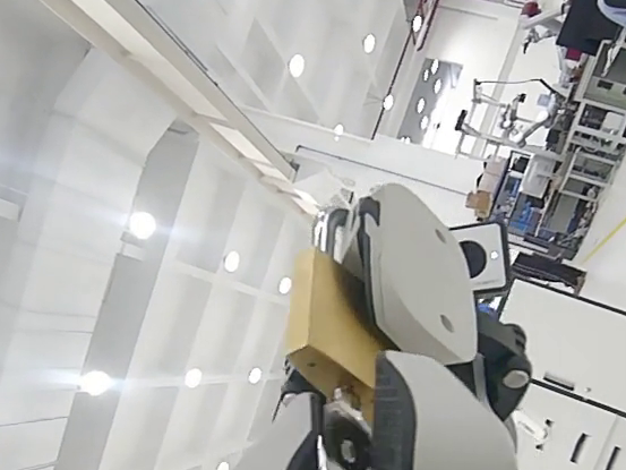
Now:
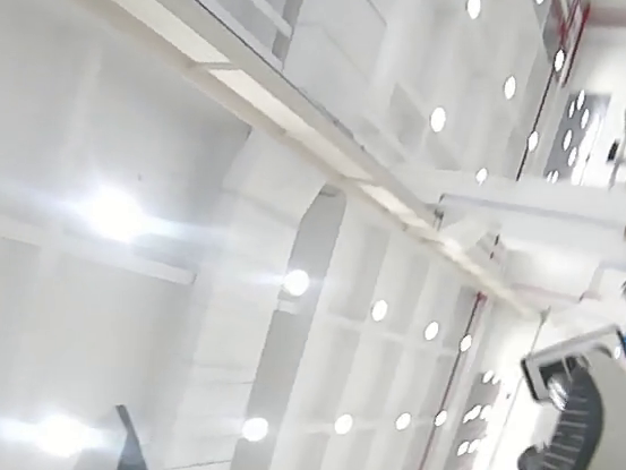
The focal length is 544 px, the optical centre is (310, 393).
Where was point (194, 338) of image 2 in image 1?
[24, 280]
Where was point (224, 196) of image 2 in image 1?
[57, 120]
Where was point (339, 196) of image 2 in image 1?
[190, 135]
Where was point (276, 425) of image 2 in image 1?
[119, 378]
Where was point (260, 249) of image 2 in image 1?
[100, 185]
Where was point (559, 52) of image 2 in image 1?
[417, 15]
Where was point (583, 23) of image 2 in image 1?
out of view
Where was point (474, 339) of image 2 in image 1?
hidden
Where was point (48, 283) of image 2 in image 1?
out of view
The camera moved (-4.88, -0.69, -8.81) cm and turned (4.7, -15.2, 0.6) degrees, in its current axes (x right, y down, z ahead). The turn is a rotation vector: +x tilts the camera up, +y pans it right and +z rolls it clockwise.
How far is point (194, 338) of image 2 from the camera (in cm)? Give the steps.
Same point in image 1: (24, 280)
Lens distortion: too large to triangulate
Depth by eye ≈ 459.0 cm
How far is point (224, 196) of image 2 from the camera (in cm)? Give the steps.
Same point in image 1: (57, 120)
Lens distortion: too large to triangulate
Depth by eye ≈ 451.5 cm
